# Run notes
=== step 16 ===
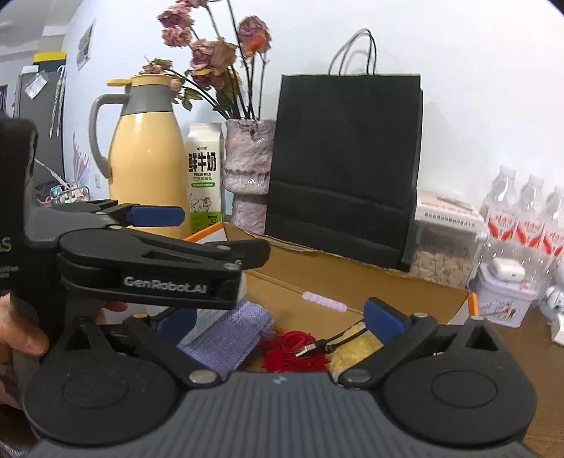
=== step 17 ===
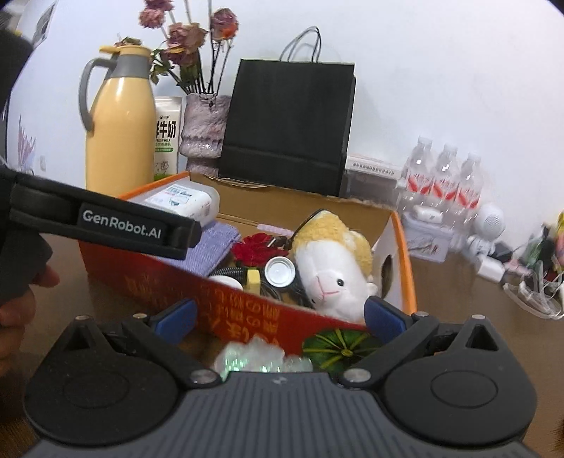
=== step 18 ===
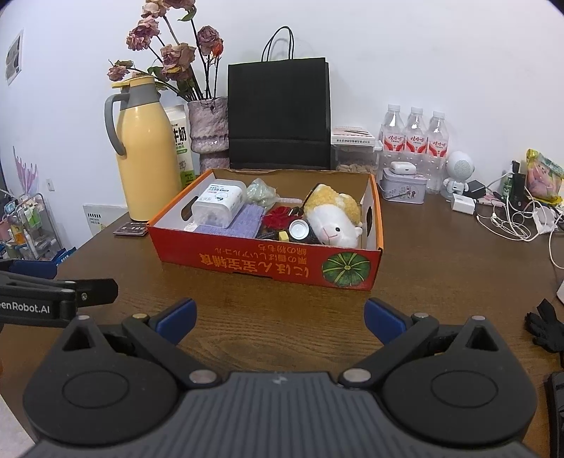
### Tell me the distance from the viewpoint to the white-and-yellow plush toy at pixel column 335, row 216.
about 35.4 centimetres

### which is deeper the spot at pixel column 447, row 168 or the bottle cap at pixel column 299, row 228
the spot at pixel column 447, row 168

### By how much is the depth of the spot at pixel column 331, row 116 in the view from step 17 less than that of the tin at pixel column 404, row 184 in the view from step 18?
11.4 centimetres

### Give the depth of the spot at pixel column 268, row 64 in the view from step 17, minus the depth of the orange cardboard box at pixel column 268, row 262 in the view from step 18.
12.3 centimetres

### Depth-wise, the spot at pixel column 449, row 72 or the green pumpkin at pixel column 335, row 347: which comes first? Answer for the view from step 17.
the green pumpkin at pixel column 335, row 347

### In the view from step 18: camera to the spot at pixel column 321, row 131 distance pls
about 56.3 centimetres

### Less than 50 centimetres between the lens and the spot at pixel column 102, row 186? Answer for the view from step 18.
no

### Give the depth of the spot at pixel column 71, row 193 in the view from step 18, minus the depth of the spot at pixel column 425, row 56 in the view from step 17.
66.8 centimetres

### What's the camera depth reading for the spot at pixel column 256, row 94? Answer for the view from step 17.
about 47.7 centimetres

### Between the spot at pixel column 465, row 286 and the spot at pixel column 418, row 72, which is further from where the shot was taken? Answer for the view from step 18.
the spot at pixel column 418, row 72

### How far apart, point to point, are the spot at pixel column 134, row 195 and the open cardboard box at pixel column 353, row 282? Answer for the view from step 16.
about 31.7 centimetres

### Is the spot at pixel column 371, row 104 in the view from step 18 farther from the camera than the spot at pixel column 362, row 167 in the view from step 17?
yes

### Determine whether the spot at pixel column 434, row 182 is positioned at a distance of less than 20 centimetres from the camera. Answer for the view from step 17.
no

